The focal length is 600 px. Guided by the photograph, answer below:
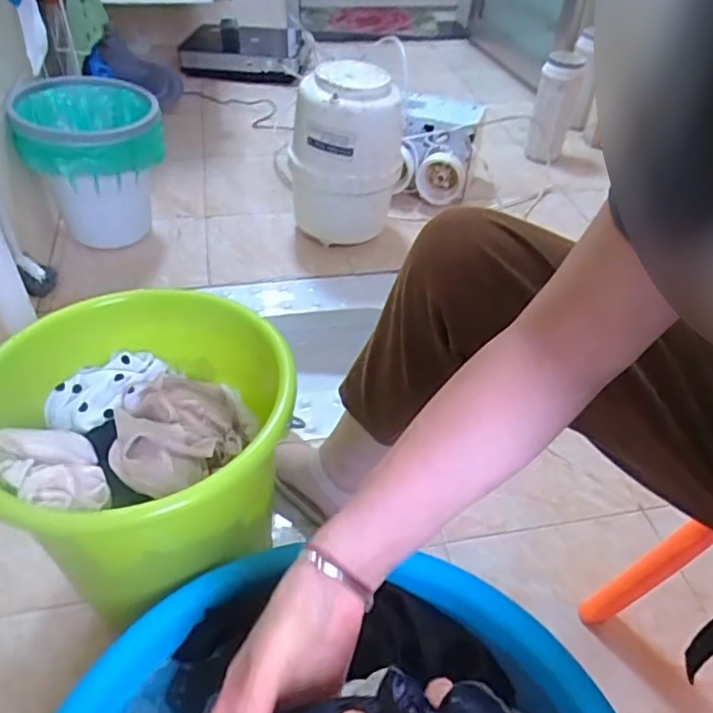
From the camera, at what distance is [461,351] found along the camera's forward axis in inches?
21.11

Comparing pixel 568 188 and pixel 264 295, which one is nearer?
pixel 264 295

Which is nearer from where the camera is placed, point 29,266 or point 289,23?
point 29,266

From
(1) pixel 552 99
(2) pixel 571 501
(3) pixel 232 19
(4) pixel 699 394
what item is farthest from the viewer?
(3) pixel 232 19

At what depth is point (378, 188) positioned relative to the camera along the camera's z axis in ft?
4.09

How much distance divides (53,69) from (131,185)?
1.693 feet

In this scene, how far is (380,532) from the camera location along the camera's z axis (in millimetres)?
393

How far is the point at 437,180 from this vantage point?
4.768 ft

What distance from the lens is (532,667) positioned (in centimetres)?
55.4

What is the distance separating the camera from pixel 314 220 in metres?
1.27

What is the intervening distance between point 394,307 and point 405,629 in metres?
0.31

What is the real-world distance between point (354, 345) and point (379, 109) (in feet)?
1.52

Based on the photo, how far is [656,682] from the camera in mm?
696

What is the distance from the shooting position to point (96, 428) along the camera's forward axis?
2.146ft

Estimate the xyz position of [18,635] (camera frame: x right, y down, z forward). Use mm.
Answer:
(-395, 326, 699)

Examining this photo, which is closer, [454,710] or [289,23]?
[454,710]

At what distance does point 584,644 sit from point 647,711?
8.9cm

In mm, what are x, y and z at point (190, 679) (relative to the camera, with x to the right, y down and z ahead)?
(-151, 295, 546)

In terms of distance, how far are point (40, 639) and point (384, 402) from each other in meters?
0.49

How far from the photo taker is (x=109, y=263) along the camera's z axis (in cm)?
124.3

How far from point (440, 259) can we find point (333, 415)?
53.9 cm

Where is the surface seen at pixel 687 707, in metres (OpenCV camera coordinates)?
(0.376, 0.399, 0.680)

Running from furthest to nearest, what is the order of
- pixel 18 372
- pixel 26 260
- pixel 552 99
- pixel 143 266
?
pixel 552 99, pixel 143 266, pixel 26 260, pixel 18 372
